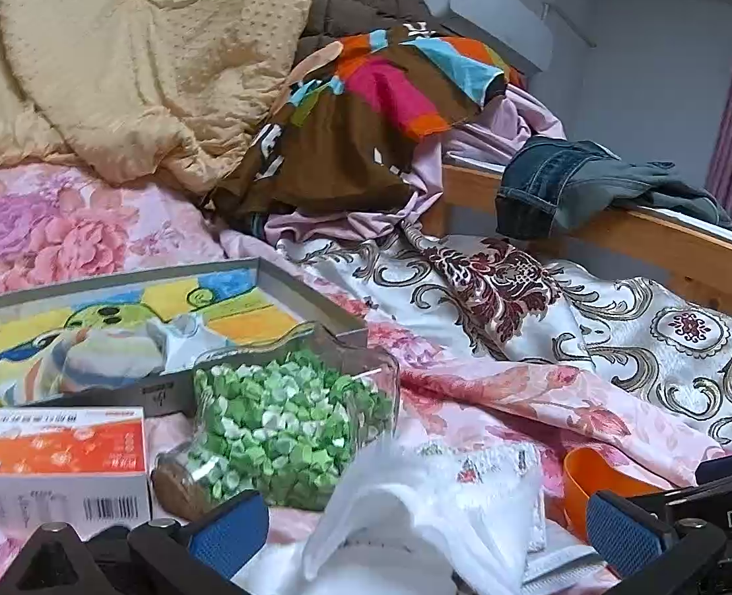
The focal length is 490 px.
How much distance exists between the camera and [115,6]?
80.8 cm

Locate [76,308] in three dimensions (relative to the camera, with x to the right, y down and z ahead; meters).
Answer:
(-0.322, -0.001, 0.481)

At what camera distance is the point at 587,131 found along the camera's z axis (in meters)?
2.712

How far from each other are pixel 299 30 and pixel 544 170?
0.542 metres

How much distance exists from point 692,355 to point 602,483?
0.686 feet

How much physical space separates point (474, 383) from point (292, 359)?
152 mm

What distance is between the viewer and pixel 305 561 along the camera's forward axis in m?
0.149

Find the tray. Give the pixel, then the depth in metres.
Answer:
[317,299], 0.500 metres

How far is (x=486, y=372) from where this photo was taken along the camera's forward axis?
0.409 metres

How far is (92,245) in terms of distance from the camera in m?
0.592

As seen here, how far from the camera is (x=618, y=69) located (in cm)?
253.7

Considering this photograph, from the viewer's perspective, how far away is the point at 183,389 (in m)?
0.319

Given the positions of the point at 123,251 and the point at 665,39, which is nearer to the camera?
the point at 123,251

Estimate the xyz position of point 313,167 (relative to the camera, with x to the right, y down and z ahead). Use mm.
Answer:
(-76, -183, 674)

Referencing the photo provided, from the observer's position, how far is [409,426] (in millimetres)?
348

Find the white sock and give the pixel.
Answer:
(416, 535)

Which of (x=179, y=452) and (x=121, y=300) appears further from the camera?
(x=121, y=300)

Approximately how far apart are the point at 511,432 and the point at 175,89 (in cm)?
85.2
